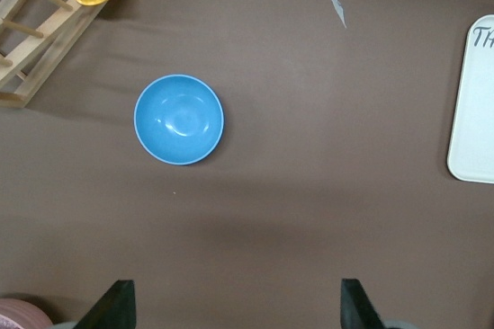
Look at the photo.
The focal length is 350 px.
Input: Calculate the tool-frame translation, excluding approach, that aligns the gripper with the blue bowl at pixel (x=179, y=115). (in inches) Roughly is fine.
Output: It's 5 inches left and 4 inches up in the gripper's frame.
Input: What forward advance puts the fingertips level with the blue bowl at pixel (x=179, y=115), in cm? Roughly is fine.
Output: Something like 40 centimeters.
